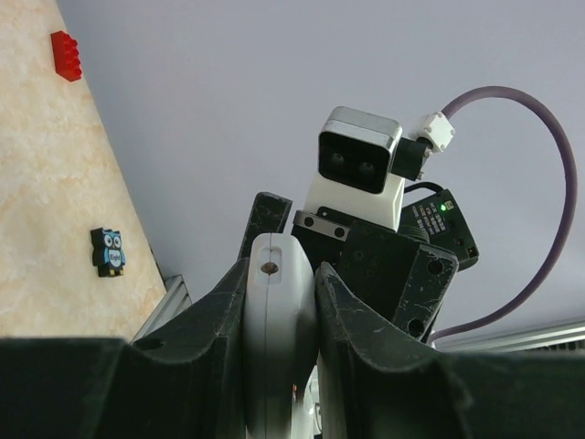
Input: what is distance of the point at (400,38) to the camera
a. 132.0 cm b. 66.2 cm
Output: b.
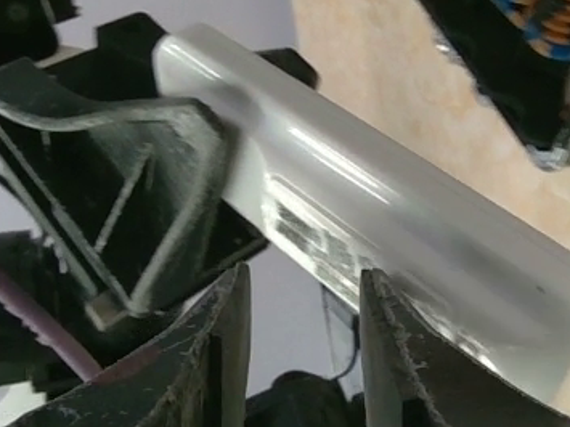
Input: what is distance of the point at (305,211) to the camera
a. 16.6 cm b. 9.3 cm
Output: a.
